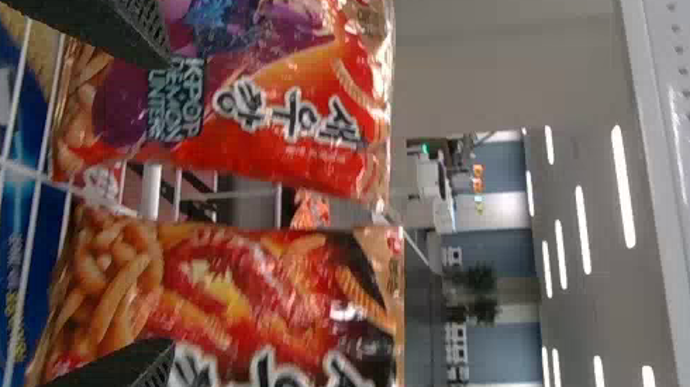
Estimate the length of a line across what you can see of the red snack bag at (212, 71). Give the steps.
Physical size ≈ 20.4 cm
Opposite edges: (65, 60), (391, 86)
Size in pixels = sqrt((391 - 65)^2 + (86 - 60)^2) = 327 px
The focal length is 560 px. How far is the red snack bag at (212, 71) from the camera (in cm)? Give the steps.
Depth = focal length * physical size / size in pixels = 560 * 20.4 / 327 = 34.9 cm
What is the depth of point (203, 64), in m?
0.322
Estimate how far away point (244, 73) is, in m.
0.325
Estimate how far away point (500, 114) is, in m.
2.017
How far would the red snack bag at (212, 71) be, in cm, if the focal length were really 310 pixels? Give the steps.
Depth = focal length * physical size / size in pixels = 310 * 20.4 / 327 = 19.3 cm
